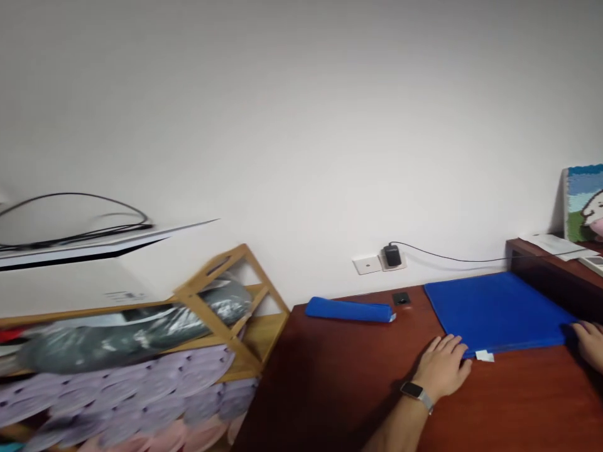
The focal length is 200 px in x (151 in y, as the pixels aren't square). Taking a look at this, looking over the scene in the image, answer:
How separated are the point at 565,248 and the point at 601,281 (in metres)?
0.190

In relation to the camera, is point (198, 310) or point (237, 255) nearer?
point (198, 310)

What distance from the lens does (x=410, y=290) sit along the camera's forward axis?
657mm

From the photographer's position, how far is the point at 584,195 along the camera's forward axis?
13.13 inches

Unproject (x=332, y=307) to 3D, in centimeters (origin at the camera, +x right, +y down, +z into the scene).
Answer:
(10.0, 35.2, 67.2)

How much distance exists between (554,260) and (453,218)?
2.367ft

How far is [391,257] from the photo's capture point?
56.5cm

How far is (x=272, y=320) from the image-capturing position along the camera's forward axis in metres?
0.767

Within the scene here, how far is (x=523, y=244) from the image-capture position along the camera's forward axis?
44.9cm

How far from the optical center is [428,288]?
0.608 metres

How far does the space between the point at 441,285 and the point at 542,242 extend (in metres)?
0.388

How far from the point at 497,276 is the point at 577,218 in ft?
1.206

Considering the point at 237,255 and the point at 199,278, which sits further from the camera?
the point at 237,255

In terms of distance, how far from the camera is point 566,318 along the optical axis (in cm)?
32.9

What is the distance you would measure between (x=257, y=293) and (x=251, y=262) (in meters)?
0.120

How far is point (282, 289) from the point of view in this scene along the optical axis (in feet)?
4.460

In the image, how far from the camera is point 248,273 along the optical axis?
788 mm

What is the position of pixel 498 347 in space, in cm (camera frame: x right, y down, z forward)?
(44.8, 39.2, 35.3)

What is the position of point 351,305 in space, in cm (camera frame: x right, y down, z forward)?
(15.5, 34.4, 64.7)

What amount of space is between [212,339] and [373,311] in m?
0.393
